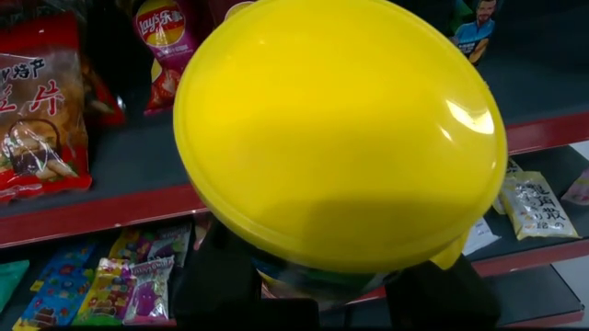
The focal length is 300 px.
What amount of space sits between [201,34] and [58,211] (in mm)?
315

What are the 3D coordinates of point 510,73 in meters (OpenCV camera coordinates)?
(0.306, -0.138, 0.426)

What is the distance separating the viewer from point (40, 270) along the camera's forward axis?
75.8cm

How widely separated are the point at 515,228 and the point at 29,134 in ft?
3.076

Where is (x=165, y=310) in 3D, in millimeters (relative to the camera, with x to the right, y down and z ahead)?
(-288, 309, 643)

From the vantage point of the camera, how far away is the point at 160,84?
0.455 metres

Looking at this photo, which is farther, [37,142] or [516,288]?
[516,288]

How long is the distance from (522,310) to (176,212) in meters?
1.102

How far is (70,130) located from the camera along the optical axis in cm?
39.1

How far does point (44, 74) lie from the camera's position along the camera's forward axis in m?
0.400

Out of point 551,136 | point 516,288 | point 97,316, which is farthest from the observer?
point 516,288

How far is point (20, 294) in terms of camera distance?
714 millimetres

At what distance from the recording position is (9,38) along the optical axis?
41.6 centimetres

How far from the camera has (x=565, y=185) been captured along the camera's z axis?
0.771m

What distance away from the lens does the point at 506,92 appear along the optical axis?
0.393 m

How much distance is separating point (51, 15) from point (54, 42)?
0.177ft

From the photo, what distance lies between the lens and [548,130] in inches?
13.68

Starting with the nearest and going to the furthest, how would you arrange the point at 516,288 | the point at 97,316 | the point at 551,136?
the point at 551,136
the point at 97,316
the point at 516,288

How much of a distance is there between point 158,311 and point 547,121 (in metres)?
0.761

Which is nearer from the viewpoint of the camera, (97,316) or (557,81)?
(557,81)

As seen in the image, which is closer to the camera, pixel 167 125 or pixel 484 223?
pixel 167 125

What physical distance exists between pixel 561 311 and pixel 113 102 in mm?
1330

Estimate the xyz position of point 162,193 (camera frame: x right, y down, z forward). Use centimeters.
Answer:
(-15.8, 2.9, 34.7)
